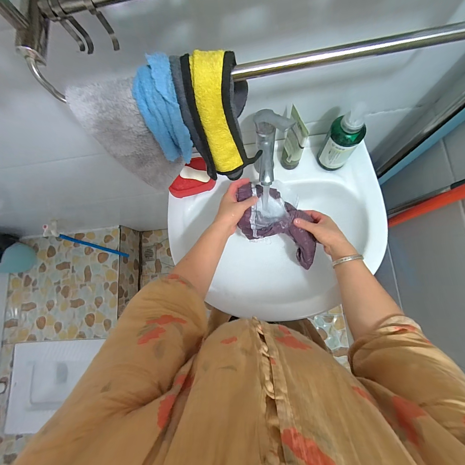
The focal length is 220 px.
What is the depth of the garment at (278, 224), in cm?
54.0
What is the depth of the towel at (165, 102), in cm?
27.0
